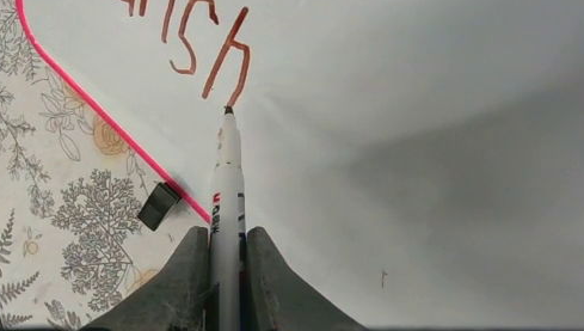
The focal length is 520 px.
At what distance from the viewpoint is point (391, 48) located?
15.6cm

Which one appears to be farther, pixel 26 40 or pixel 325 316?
pixel 26 40

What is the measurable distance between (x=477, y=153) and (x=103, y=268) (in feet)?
0.763

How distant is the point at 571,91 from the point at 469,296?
0.086m

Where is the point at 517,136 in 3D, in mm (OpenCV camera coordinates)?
(61, -8, 148)

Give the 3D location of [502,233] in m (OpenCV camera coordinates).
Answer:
(0.065, 0.021, 0.168)

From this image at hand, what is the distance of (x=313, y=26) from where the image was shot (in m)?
0.167

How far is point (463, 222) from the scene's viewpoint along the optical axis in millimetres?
175

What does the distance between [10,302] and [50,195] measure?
75mm

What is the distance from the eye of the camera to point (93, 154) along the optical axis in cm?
30.6

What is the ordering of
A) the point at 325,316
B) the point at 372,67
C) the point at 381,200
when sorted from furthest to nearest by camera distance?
the point at 381,200
the point at 372,67
the point at 325,316

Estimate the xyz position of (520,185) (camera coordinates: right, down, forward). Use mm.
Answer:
(65, 6, 156)

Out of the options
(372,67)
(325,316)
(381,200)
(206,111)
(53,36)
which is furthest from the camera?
(53,36)

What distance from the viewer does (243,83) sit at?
201mm

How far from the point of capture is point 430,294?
7.96 inches

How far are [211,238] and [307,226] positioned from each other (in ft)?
0.304

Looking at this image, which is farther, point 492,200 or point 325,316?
point 492,200

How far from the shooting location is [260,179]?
22.6cm

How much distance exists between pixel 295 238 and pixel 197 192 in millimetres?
62

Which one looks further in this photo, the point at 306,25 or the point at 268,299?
the point at 306,25

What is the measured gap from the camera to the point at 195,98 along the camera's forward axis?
0.733ft

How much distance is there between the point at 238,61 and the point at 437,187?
85 millimetres

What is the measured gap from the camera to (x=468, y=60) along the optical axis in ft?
0.473
